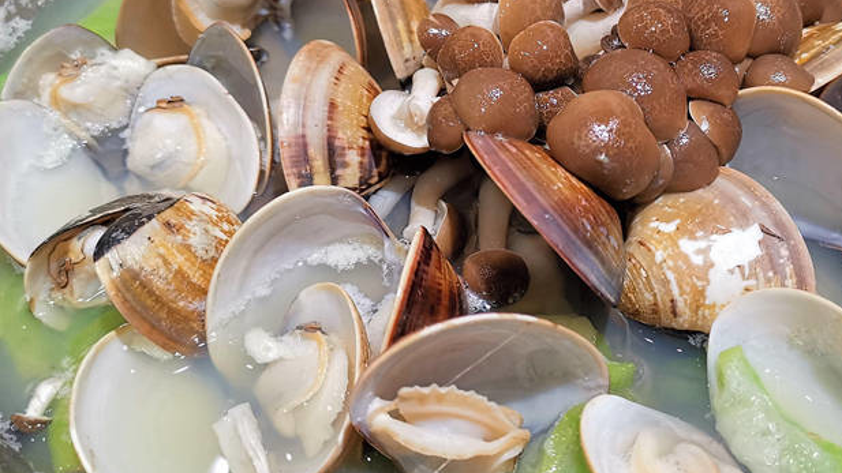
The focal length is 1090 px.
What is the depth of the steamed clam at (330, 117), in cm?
23.6
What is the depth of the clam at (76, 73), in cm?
28.0
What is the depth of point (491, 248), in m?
0.216
